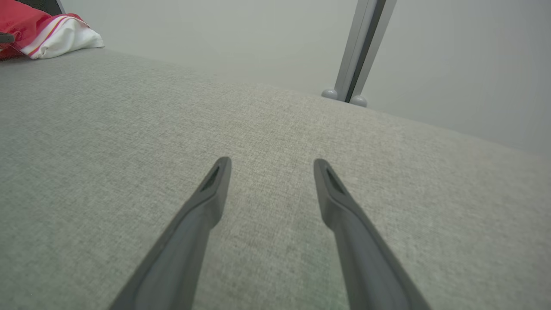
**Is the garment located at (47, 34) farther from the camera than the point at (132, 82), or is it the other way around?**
My answer is the garment located at (47, 34).

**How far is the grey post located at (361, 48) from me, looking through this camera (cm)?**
It's about 43.9 centimeters away.

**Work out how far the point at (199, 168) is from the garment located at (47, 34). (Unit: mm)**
Around 361 millimeters.

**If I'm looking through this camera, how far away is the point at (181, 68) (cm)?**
The point at (181, 68) sits about 28.3 centimeters away.

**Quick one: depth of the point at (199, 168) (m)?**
Approximately 0.138 meters.

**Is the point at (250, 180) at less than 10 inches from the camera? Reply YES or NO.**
YES

